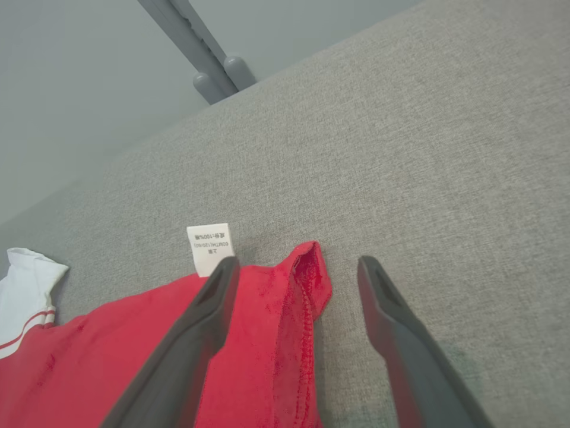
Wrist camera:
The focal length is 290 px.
nearer item, the surface at x=94, y=135 vs the surface at x=302, y=367: The surface at x=302, y=367.
nearer item, the surface at x=95, y=228 vs the surface at x=356, y=241: The surface at x=356, y=241.
nearer item, the surface at x=268, y=56 vs the surface at x=15, y=359: The surface at x=15, y=359.
Euclidean distance the surface at x=302, y=367 to the surface at x=94, y=135: 0.73 metres.
distance between the surface at x=449, y=155 and the surface at x=356, y=241: 0.07 metres.
the surface at x=449, y=155 observed depth: 0.17 metres.
